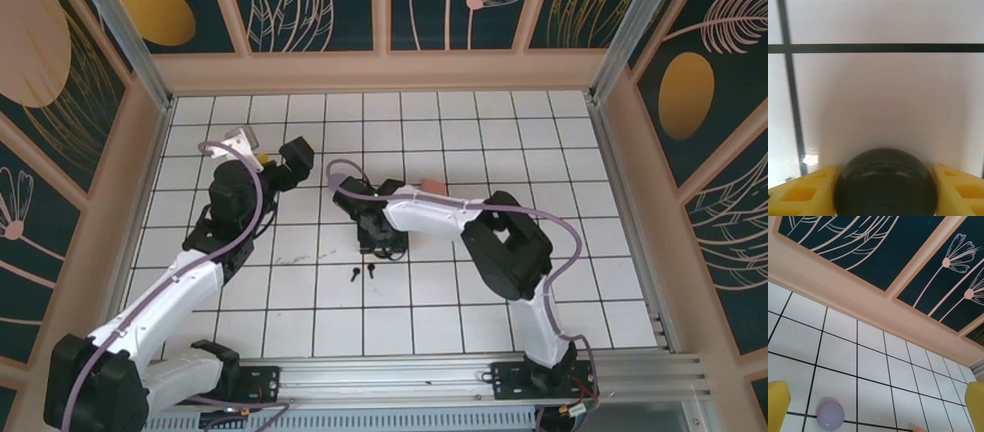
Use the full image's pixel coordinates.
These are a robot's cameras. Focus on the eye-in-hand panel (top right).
> I need to know which is nearer the camera, point (x=807, y=170) or point (x=838, y=11). Answer in a sentence.
Point (x=838, y=11) is nearer.
> Less than 1.6 inches between the lens and the glossy black rounded charging case at pixel (x=885, y=185)?
No.
> Estimate depth: point (x=981, y=162). (Unit: inches) Round it. Tell me briefly.
4 inches.
> Quick one: depth of point (x=948, y=39), in inches? Round it. Answer in a sentence.
Its depth is about 3 inches.
> What's the distance between the glossy black rounded charging case at pixel (x=885, y=185) and point (x=930, y=36), in inches? Round it. Answer in a sentence.
The distance is about 3 inches.
> How far is it from point (x=838, y=11) over to point (x=948, y=39), in inches? Round it. Tell me briefly.
Estimated: 2 inches.
> Please verify whether the lens is less than 1 inch from point (x=823, y=24).
No.
